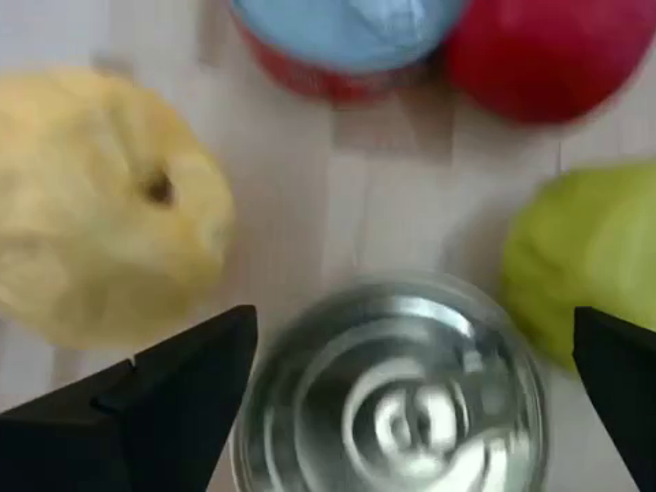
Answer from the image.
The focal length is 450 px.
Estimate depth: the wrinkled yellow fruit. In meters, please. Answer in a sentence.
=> The camera is 0.097 meters from the wrinkled yellow fruit.
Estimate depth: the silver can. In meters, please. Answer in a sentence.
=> The camera is 0.113 meters from the silver can.
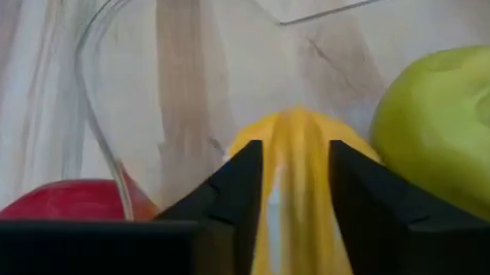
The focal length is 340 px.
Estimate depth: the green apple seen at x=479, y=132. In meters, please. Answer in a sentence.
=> The camera is 0.113 meters from the green apple seen at x=479, y=132.
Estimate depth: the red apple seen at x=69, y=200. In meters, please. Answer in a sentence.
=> The camera is 0.120 meters from the red apple seen at x=69, y=200.
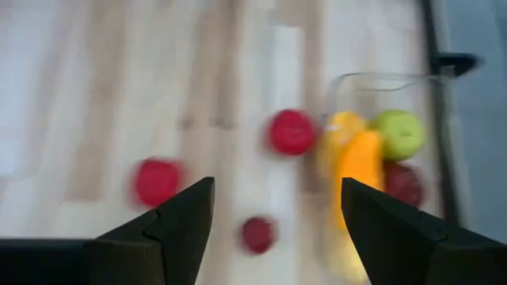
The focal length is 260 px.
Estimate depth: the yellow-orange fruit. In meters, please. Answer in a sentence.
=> The camera is 0.269 meters from the yellow-orange fruit.
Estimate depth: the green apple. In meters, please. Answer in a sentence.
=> The camera is 0.334 meters from the green apple.
